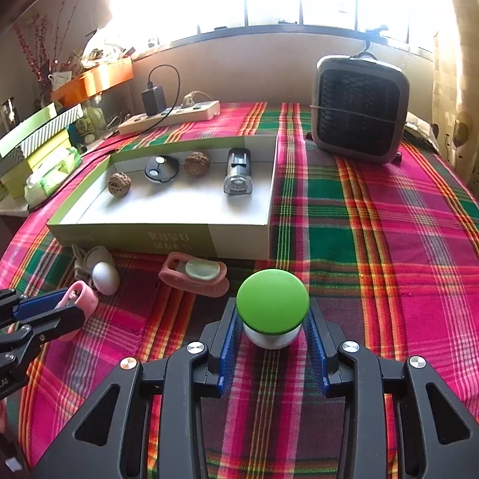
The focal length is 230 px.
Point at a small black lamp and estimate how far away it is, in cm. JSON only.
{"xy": [239, 170], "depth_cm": 20.4}
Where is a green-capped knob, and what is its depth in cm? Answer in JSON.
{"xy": [272, 306], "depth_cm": 9.9}
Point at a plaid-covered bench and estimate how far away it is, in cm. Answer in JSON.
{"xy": [401, 236], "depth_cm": 17.6}
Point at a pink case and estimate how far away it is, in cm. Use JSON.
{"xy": [194, 275], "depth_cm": 13.1}
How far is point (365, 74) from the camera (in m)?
0.176
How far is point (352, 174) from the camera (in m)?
0.235
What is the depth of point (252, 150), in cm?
24.2
